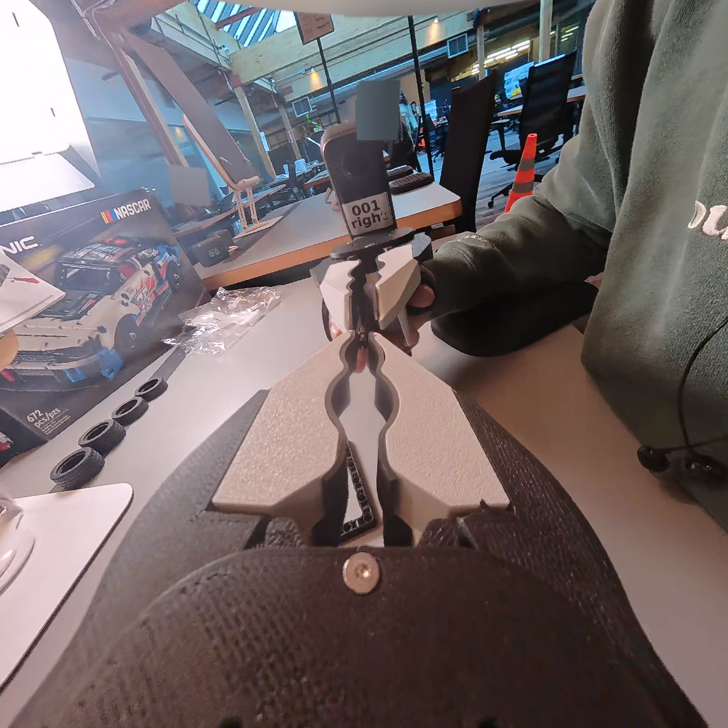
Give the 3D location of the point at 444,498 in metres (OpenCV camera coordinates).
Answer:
(0.017, 0.029, 0.065)

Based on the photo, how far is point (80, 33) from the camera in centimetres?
351.6

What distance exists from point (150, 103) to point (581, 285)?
19.714 ft

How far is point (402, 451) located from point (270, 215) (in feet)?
5.386

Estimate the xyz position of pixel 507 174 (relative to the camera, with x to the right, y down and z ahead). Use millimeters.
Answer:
(1728, -2291, 3688)

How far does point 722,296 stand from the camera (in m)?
0.143

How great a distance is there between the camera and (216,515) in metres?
0.062

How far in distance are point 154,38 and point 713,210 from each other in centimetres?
715.1

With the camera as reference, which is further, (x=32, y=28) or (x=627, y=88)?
(x=32, y=28)

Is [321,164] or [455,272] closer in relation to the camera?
[455,272]

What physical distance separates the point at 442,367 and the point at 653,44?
0.263 meters

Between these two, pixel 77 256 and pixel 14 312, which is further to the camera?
pixel 77 256

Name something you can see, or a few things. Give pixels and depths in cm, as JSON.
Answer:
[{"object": "empty plastic bag", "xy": [224, 315], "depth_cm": 61.2}, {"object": "lego box", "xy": [98, 283], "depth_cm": 50.0}, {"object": "black L-shaped beam", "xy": [359, 492], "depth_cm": 23.5}]

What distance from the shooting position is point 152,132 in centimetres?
426.9

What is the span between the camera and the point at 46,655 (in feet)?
0.685

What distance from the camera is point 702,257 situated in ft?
0.500

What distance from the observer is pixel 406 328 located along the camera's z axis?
7.96 inches

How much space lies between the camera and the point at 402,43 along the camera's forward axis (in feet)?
15.723
